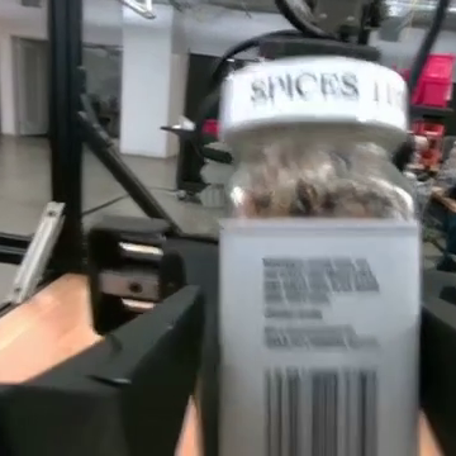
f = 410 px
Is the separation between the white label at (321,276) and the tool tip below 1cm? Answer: Nope
